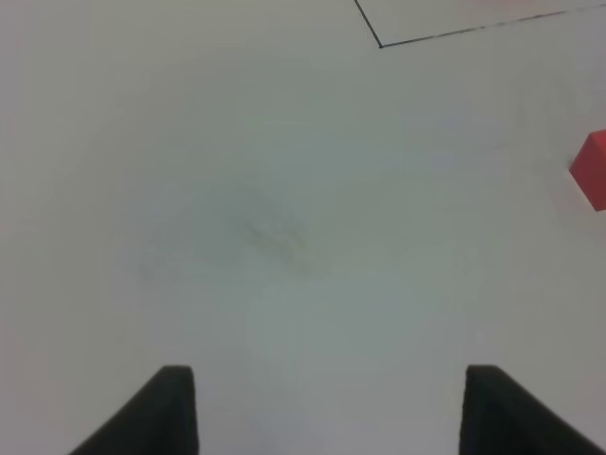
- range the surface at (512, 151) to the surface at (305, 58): 19 cm
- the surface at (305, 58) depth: 53 cm
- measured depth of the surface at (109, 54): 53 cm
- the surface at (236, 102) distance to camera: 49 cm
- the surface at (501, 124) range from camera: 48 cm
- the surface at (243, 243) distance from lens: 42 cm
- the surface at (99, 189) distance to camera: 44 cm
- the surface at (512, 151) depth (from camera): 47 cm
